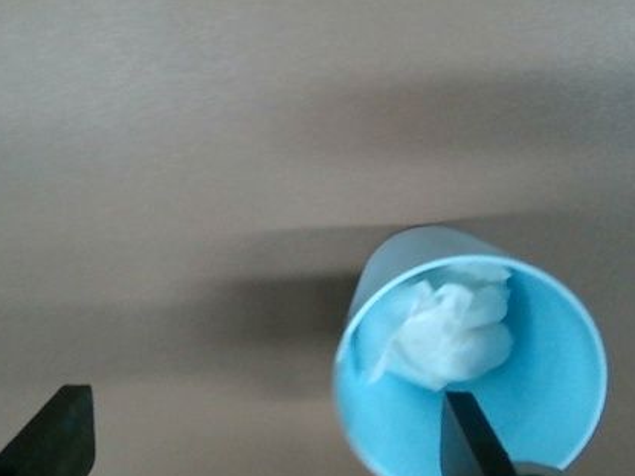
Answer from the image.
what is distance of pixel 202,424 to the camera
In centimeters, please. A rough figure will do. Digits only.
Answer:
27
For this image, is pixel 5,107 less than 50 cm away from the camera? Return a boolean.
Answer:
True
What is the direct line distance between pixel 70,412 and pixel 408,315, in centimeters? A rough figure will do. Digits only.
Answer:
11
